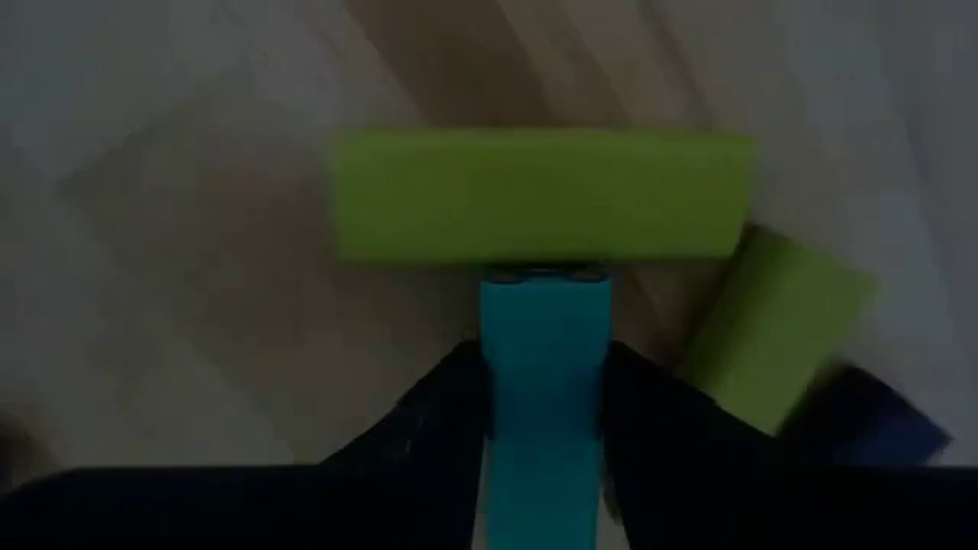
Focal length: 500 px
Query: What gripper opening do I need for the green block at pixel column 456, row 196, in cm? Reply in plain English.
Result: 2.3 cm
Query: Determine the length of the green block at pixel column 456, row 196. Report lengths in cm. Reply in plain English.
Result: 7.6 cm, roughly.
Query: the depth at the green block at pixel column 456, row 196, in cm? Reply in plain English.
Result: About 8.7 cm.
